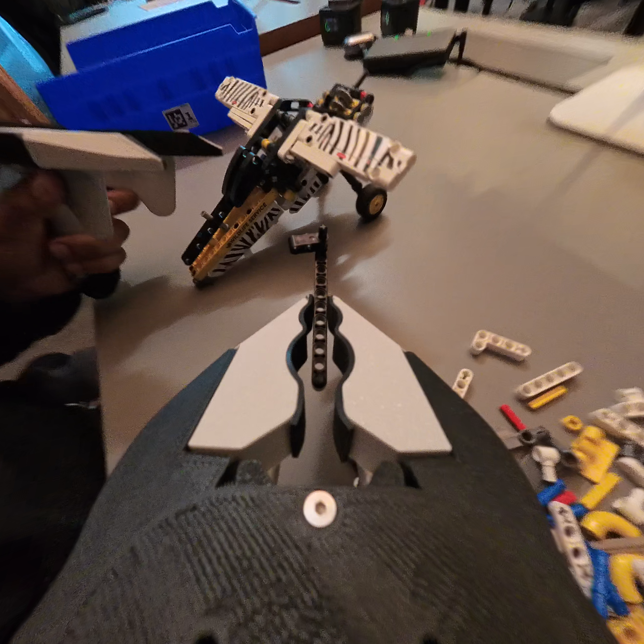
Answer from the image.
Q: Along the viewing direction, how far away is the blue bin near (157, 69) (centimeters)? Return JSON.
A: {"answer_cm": 34.5}
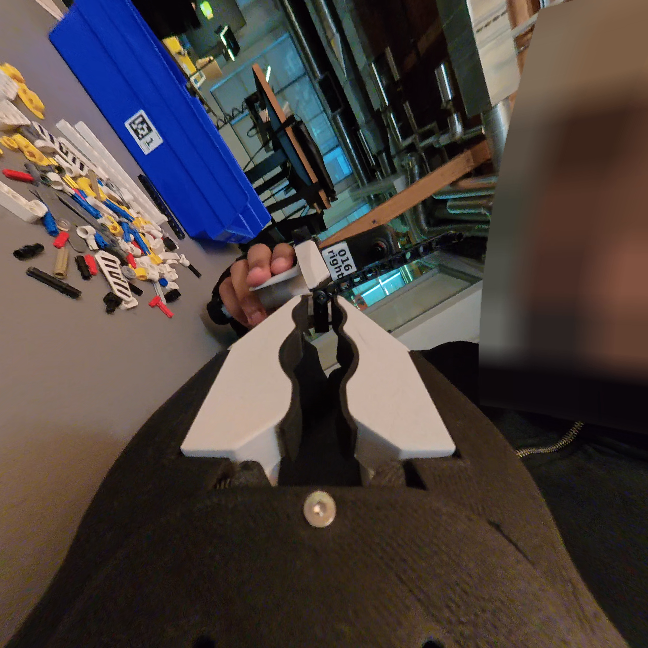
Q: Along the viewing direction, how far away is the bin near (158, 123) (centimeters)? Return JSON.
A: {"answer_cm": 34.1}
